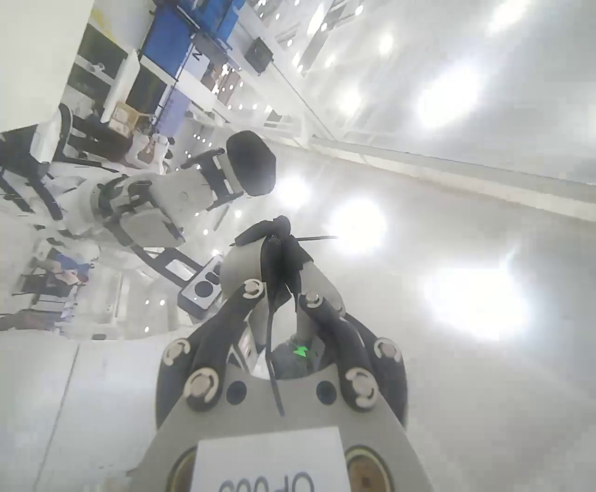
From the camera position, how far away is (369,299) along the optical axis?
365.6cm

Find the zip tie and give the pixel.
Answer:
[274,379]

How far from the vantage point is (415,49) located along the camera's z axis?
3.610 metres

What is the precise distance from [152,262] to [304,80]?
599.5cm

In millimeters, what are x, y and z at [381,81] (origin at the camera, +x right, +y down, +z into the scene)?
(1840, -3168, 4050)

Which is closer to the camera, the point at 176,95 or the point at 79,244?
the point at 79,244

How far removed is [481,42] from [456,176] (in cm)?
187.2

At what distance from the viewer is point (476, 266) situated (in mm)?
2741

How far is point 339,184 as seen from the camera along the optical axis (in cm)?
462.7

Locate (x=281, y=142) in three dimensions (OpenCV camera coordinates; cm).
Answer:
(-13.8, -296.2, 602.3)

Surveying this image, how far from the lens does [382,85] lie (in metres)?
4.018

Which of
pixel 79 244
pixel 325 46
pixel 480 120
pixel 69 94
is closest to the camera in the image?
pixel 79 244

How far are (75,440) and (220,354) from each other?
423mm

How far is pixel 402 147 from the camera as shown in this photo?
3.619 meters

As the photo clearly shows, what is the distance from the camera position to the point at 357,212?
4.179m

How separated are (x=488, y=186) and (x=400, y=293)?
186.6 centimetres

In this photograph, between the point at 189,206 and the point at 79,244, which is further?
the point at 79,244

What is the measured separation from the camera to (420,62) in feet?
11.586
